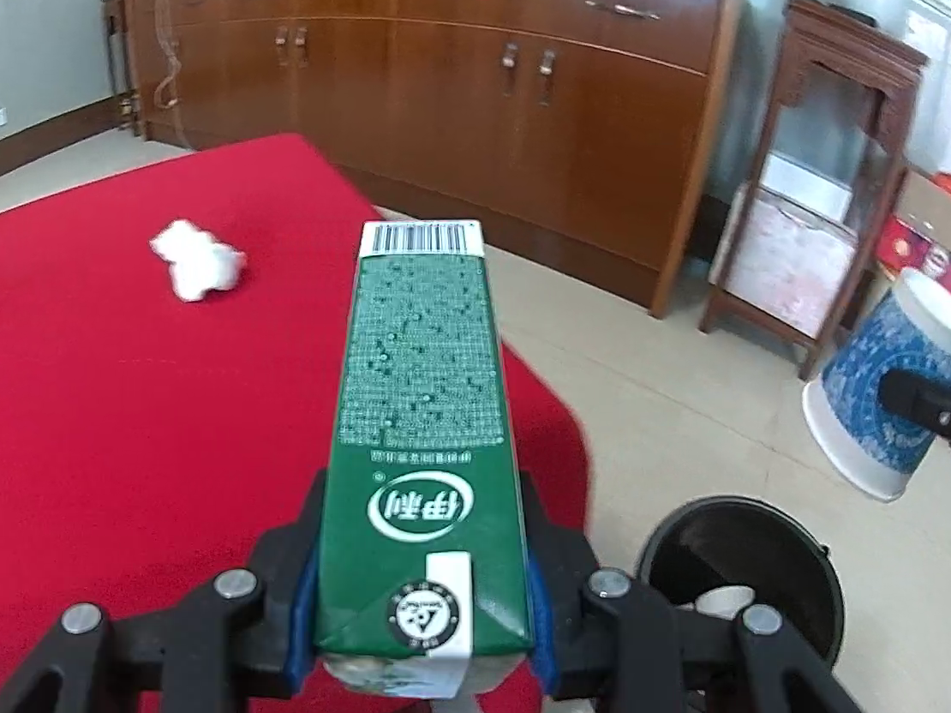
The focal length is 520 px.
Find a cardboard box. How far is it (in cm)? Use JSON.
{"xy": [422, 608], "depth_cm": 7.9}
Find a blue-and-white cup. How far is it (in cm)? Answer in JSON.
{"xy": [846, 400], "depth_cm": 16.8}
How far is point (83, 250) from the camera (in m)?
0.38
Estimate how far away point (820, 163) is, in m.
1.01
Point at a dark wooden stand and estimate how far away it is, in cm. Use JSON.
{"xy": [817, 36], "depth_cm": 62.0}
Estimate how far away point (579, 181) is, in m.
1.08
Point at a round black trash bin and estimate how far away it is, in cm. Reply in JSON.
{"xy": [722, 539], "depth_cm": 48.2}
